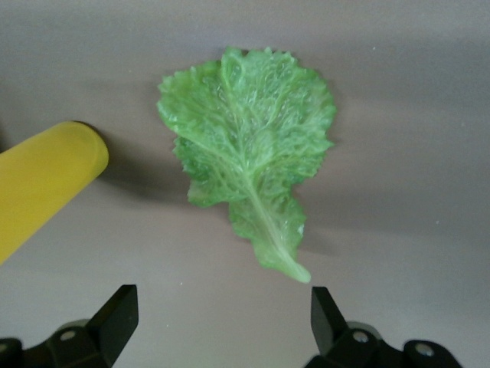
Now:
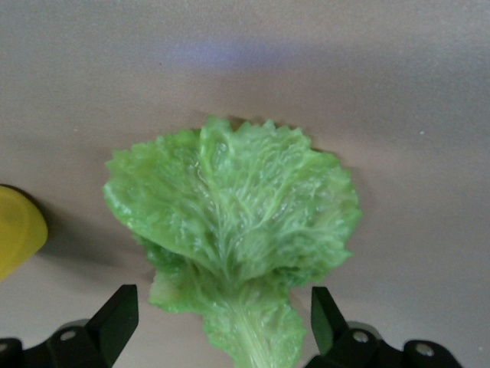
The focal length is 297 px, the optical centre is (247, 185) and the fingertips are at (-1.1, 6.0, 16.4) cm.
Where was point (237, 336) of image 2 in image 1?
[255, 218]
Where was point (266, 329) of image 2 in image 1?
[276, 213]
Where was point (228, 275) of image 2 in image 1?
[246, 165]
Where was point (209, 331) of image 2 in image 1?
[234, 220]
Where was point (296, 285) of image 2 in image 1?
[296, 181]
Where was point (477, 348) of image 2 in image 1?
[435, 221]
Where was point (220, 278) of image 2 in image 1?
[240, 171]
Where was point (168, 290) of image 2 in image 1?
[201, 192]
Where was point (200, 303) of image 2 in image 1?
[226, 196]
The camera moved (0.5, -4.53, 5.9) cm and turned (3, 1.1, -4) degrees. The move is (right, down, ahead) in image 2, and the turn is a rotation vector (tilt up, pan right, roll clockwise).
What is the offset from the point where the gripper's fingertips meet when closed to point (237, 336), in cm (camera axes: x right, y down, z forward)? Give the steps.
Match in image 1: (255, 218)
Lens distortion: small
Corrected for the turn = (255, 218) rotated by (-3, -1.1, 4) degrees = (246, 234)
Parallax in y = 234 - 336 = -102 px
Pixels from centre = 234 - 185 = 49 px
Depth = (focal length × move down - pixels from centre × move ahead) / parallax = (297 × (-4.53) - 49 × 5.9) / (-102) = (-1345.41 - 289.1) / (-102) = -1634.51 / (-102) = 16.0 cm
Right of the camera = (x - centre x) × depth / focal length = (237 - 247) × 16.0 / 297 = -0.5 cm
Down from the camera = (y - centre y) × depth / focal length = (336 - 185) × 16.0 / 297 = 8.1 cm
Offset = (right, down, depth) - fingertips = (-0.5, 8.1, 16.0) - (-1.1, 6.0, 16.4) = (0.6, 2.1, -0.4) cm
Would closing now pinch that exact spot? no
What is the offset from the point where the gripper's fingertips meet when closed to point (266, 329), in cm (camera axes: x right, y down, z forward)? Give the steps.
Match in image 1: (276, 213)
Lens distortion: small
Corrected for the turn = (276, 213) rotated by (-3, -1.1, 4) degrees = (268, 230)
Parallax in y = 230 - 329 = -99 px
Pixels from centre = 230 - 185 = 45 px
Depth = (focal length × move down - pixels from centre × move ahead) / parallax = (297 × (-4.53) - 45 × 5.9) / (-99) = (-1345.41 - 265.5) / (-99) = -1610.91 / (-99) = 16.3 cm
Right of the camera = (x - centre x) × depth / focal length = (266 - 247) × 16.3 / 297 = 1.0 cm
Down from the camera = (y - centre y) × depth / focal length = (329 - 185) × 16.3 / 297 = 7.9 cm
Offset = (right, down, depth) - fingertips = (1.0, 7.9, 16.3) - (-1.1, 6.0, 16.4) = (2.1, 1.9, -0.1) cm
Would closing now pinch that exact spot? no
